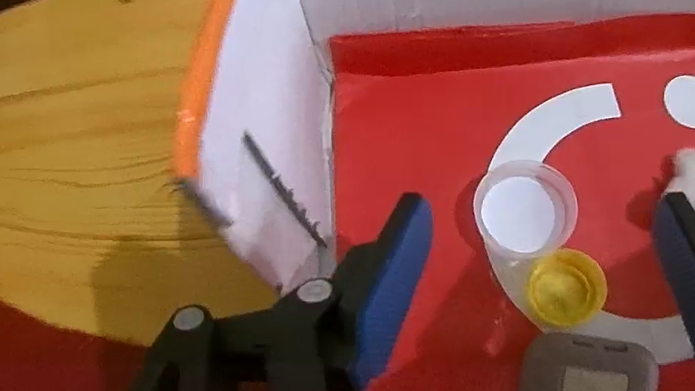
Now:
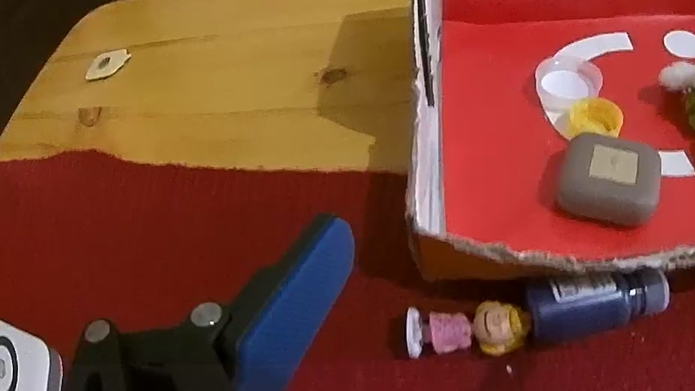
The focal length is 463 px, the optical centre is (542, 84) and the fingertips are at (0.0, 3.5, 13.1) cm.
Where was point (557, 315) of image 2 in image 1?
out of view
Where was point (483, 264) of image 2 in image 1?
out of view
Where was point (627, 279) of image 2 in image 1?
out of view
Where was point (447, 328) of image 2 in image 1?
out of view
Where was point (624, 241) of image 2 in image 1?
out of view
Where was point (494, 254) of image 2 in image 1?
out of view
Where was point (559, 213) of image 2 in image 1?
out of view
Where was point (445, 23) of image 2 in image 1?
[339, 79]
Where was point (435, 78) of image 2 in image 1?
[311, 207]
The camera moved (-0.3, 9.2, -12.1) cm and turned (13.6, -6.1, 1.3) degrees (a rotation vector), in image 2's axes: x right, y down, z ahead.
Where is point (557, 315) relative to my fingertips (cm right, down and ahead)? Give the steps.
Match in image 1: out of view, so can't triangulate
Depth ≈ 15.8 cm
Right of the camera ≈ 0.5 cm
Down from the camera ≈ 8.6 cm
Offset = (right, down, depth) − fingertips = (0.5, 8.6, 15.8) − (0.0, 3.5, 13.1) = (0.5, 5.1, 2.7) cm
Would closing now pinch that exact spot? no
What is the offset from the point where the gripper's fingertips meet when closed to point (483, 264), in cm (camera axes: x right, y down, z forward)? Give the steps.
Match in image 1: out of view, so can't triangulate
Depth ≈ 16.3 cm
Right of the camera ≈ -2.2 cm
Down from the camera ≈ 6.7 cm
Offset = (right, down, depth) − fingertips = (-2.2, 6.7, 16.3) − (0.0, 3.5, 13.1) = (-2.2, 3.2, 3.2) cm
Would closing now pinch that exact spot? no
